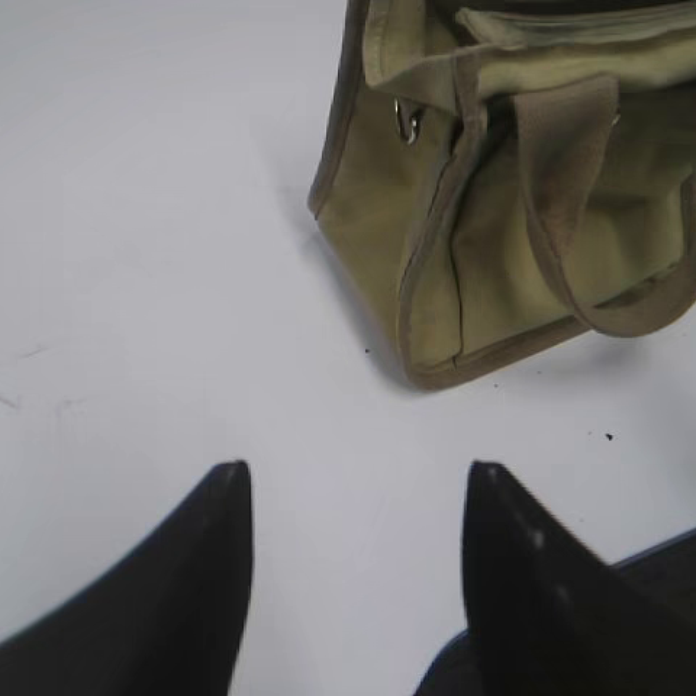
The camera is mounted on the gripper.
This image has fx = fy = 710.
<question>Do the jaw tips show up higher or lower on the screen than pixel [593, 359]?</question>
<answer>lower</answer>
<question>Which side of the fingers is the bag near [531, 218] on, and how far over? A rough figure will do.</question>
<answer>8 cm right</answer>
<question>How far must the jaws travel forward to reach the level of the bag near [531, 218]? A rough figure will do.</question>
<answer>20 cm</answer>
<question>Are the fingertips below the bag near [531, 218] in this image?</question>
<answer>yes</answer>
